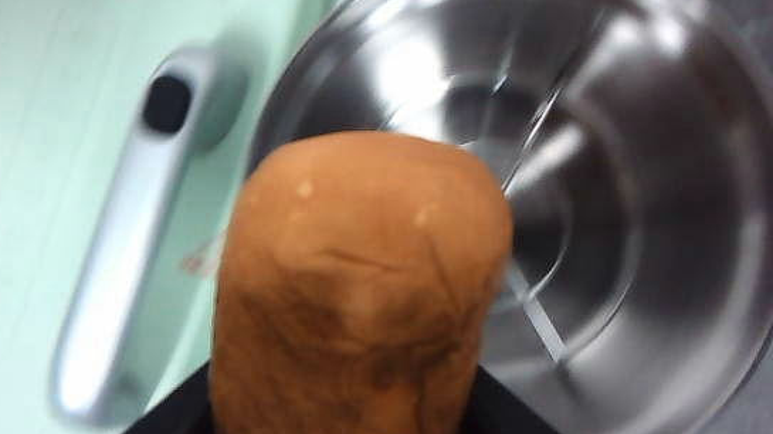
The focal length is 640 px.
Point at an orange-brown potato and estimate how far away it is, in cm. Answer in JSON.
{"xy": [368, 246], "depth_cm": 8.7}
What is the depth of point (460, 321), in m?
0.089
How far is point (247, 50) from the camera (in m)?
0.248
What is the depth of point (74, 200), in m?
0.255
